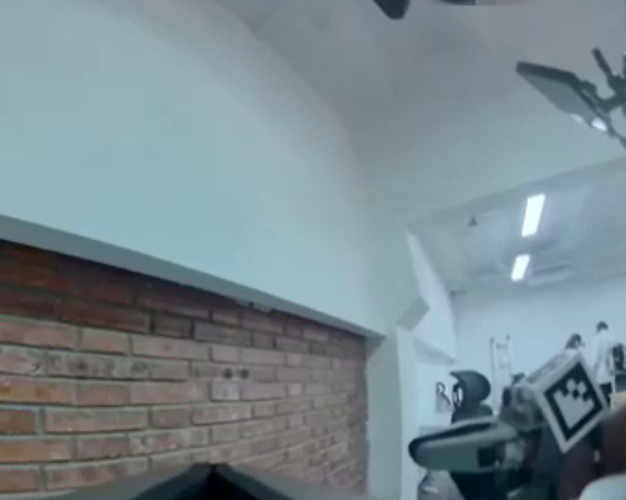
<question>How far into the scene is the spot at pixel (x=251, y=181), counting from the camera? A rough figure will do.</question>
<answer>876 mm</answer>
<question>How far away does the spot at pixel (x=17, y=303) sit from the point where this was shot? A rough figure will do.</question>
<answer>318 mm</answer>
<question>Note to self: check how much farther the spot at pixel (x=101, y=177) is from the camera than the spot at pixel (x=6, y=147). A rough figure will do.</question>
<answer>144 mm</answer>
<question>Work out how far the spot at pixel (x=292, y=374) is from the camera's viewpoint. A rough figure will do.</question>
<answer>972 mm</answer>
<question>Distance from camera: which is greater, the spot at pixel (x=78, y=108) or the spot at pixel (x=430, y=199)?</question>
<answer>the spot at pixel (x=430, y=199)</answer>
